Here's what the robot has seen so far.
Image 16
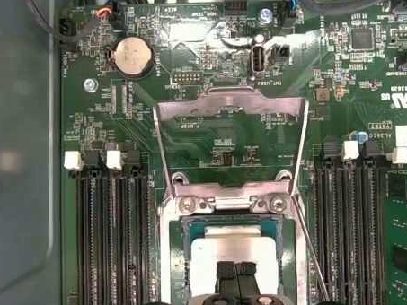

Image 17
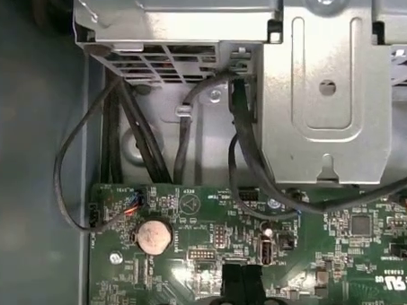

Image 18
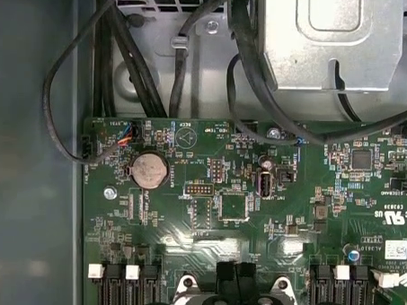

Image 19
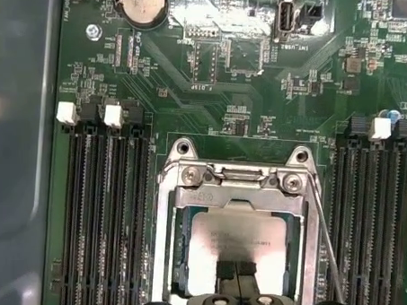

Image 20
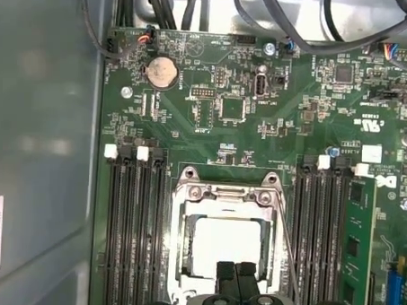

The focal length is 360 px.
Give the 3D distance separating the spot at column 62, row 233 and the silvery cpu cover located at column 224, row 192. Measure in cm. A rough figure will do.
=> About 10 cm
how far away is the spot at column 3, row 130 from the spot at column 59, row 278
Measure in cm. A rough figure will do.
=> About 11 cm
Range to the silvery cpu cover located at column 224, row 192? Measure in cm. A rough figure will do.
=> About 24 cm
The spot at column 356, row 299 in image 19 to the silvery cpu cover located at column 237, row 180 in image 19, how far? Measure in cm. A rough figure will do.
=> About 8 cm
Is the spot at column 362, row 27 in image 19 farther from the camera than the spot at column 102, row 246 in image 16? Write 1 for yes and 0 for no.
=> 0
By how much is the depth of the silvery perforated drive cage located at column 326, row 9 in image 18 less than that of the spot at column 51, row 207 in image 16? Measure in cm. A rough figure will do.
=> 7 cm
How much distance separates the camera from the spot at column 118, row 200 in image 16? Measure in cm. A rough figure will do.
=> About 19 cm
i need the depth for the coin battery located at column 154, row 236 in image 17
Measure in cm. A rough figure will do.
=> About 21 cm
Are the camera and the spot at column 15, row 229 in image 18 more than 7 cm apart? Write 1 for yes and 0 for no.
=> 1
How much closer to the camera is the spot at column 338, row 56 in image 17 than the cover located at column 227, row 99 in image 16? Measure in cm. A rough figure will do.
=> 5 cm
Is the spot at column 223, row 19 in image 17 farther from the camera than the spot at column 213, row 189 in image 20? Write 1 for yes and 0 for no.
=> 0
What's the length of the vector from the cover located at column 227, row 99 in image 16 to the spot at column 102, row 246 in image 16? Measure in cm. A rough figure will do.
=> About 10 cm
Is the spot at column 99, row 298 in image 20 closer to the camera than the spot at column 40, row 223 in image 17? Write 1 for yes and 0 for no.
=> 0
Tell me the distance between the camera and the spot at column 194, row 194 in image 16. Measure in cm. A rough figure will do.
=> About 18 cm
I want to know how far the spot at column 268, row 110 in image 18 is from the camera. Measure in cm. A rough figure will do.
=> About 15 cm
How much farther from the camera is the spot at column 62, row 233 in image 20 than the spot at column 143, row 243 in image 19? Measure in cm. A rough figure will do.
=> 3 cm
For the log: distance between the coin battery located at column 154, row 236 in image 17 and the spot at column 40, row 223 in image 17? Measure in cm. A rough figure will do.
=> About 7 cm
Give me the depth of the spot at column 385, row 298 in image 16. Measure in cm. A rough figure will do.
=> About 18 cm
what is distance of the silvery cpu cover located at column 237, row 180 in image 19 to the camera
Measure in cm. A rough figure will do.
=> About 16 cm
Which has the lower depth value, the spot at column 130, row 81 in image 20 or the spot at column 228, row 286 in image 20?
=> The spot at column 228, row 286 in image 20
